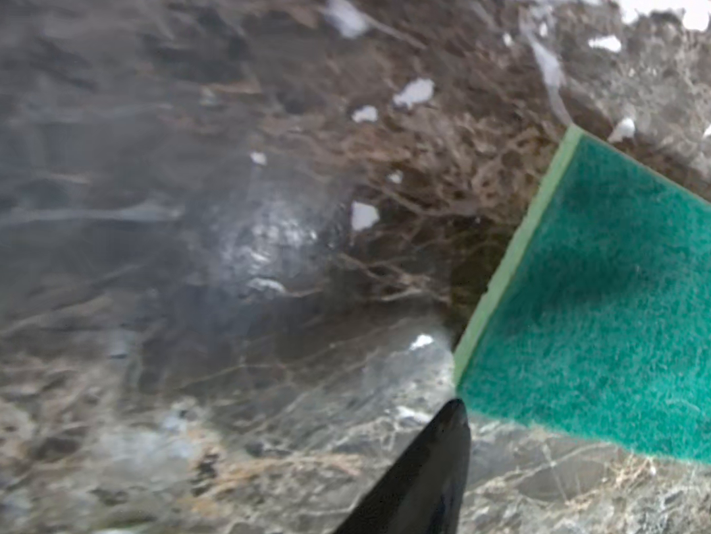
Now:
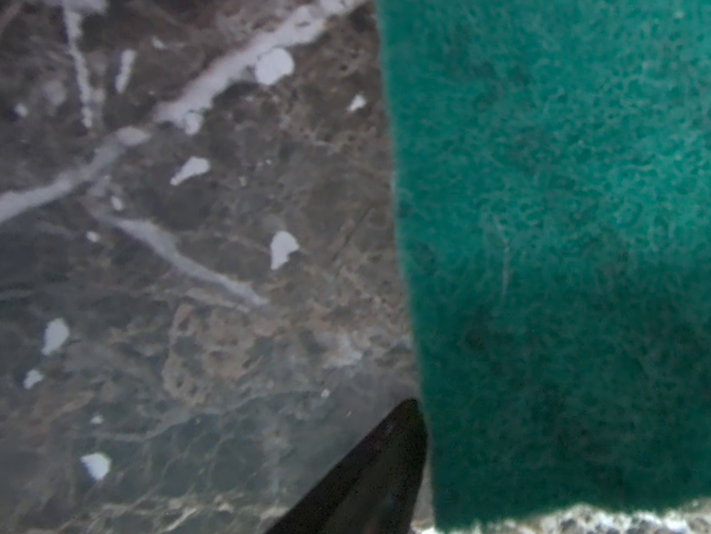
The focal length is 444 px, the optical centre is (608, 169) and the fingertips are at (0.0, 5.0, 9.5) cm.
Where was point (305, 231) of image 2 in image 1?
[643, 128]
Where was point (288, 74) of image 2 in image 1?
[700, 31]
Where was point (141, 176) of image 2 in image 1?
[573, 24]
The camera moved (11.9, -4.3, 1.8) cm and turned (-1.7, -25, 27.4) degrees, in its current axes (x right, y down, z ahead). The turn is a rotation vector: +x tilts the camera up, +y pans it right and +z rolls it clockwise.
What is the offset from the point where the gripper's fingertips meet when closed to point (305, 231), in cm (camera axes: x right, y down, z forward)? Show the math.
Match in image 1: (643, 128)
Lens distortion: small
Corrected for the turn = (643, 128) rotated by (1.7, 25, -27.4) degrees = (820, 46)
Disparity in x = 820 - 305 = 515 px
Pixels from centre = 820 - 608 = 212 px
Depth = (focal length * move right - pixels from centre * move ahead) / disparity = (444 * 11.9 - 212 * 1.8) / 515 = (5283.6 - 381.6) / 515 = 4902 / 515 = 9.5 cm
Right of the camera = (x - centre x) * depth / focal length = (305 - 608) * 9.5 / 444 = -6.5 cm
Down from the camera = (y - centre y) * depth / focal length = (231 - 169) * 9.5 / 444 = 1.3 cm
From the fingertips = (right, down, depth) - fingertips = (-6.5, 1.3, 9.5) - (0.0, 5.0, 9.5) = (-6.5, -3.7, 0.0) cm
Between the fingers? no
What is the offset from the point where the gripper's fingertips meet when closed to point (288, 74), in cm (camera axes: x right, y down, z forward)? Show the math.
Match in image 1: (700, 31)
Lens distortion: small
Corrected for the turn = (700, 31) rotated by (1.7, 25, -27.4) degrees = (831, -92)
Disparity in x = 831 - 288 = 543 px
Pixels from centre = 831 - 608 = 223 px
Depth = (focal length * move right - pixels from centre * move ahead) / disparity = (444 * 11.9 - 223 * 1.8) / 543 = (5283.6 - 401.4) / 543 = 4882.2 / 543 = 9.0 cm
Right of the camera = (x - centre x) * depth / focal length = (288 - 608) * 9.0 / 444 = -6.5 cm
Down from the camera = (y - centre y) * depth / focal length = (74 - 169) * 9.0 / 444 = -1.9 cm
From the fingertips = (right, down, depth) - fingertips = (-6.5, -1.9, 9.0) - (0.0, 5.0, 9.5) = (-6.5, -6.9, -0.5) cm
Between the fingers? no
